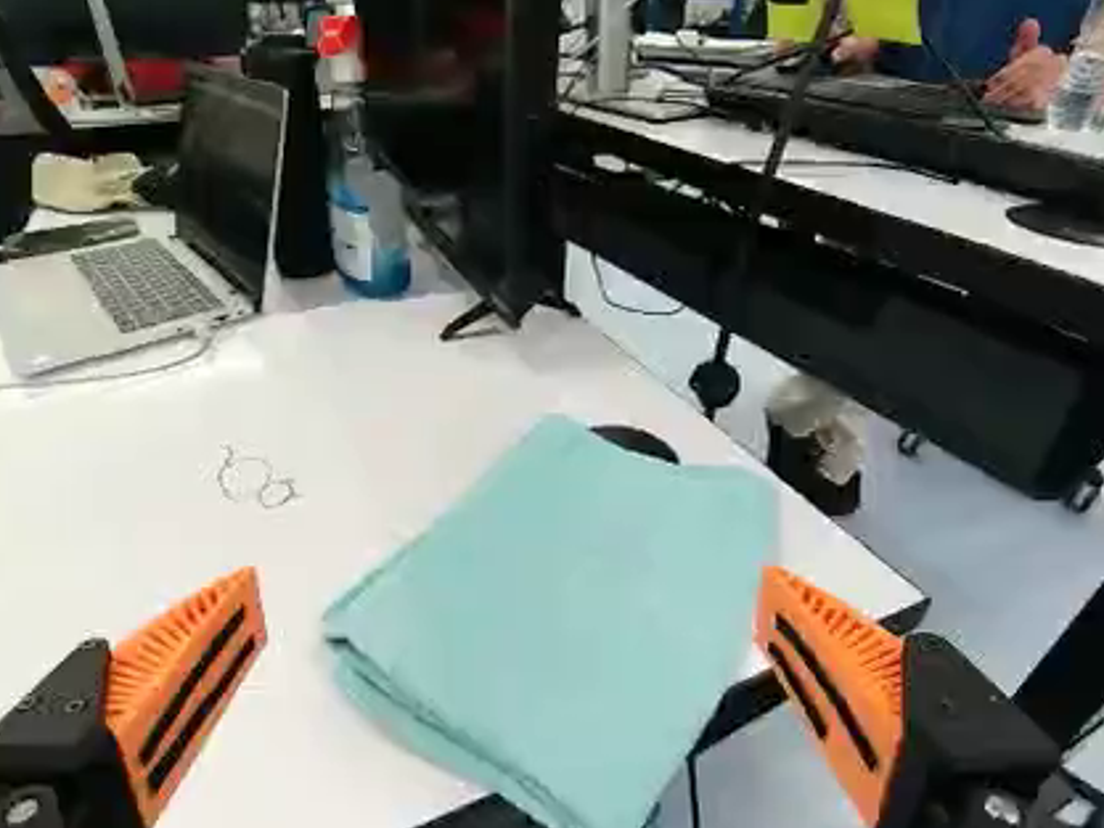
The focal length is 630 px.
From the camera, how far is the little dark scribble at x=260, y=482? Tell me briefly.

It's roughly 451 mm from the lens.

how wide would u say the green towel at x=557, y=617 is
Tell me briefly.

Approximately 186 mm.

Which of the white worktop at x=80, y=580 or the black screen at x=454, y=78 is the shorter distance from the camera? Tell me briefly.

The white worktop, it seems.

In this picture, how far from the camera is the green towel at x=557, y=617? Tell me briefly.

343 mm from the camera.

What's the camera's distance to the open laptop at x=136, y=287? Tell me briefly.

Approximately 709 mm.

